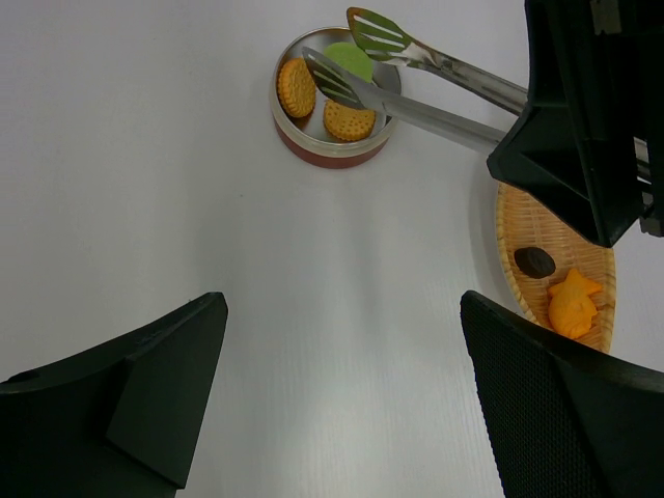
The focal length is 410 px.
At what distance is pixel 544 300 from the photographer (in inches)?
14.45

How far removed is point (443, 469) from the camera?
34.2cm

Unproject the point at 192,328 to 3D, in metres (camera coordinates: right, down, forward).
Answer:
(-0.042, 0.023, 0.118)

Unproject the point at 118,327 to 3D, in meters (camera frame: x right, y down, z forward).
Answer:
(-0.184, 0.065, 0.339)

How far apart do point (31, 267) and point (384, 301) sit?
30.5cm

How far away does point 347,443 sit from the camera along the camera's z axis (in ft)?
1.11

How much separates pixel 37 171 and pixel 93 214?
64mm

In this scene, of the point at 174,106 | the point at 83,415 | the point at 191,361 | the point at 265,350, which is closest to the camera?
the point at 83,415

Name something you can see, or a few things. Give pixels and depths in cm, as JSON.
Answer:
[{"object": "lunch box", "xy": [329, 154], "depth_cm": 34.6}]

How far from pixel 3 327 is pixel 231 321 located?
0.609ft

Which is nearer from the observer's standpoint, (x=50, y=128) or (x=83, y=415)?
(x=83, y=415)

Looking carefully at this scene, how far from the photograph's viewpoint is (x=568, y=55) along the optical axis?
11.2cm

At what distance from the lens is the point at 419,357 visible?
357 millimetres

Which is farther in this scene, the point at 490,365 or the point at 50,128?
the point at 50,128

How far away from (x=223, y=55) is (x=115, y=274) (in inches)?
9.06

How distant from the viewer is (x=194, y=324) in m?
0.12

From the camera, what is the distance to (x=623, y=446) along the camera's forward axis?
0.06 metres

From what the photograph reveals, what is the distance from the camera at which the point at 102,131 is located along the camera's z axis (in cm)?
36.8
